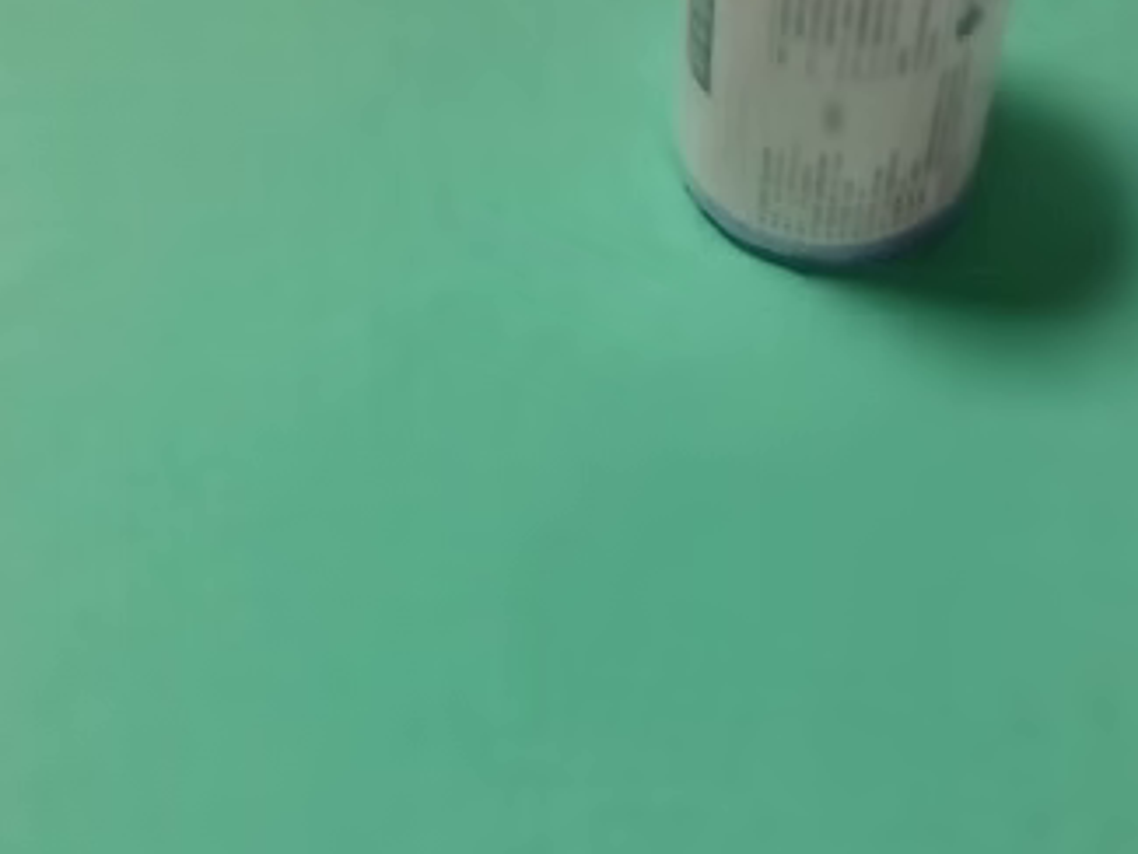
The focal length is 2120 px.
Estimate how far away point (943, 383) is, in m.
0.432
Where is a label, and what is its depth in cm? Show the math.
Pixel: (845, 8)
Endpoints: (686, 10), (999, 48)
Size in pixels = √((999 − 686)² + (48 − 10)²) = 315 px
True size ≈ 5.9 cm
Depth = focal length × true size / size in pixels = 2120 × 5.9 / 315 = 39.7 cm
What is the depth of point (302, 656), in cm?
40.1
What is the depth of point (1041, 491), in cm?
42.0
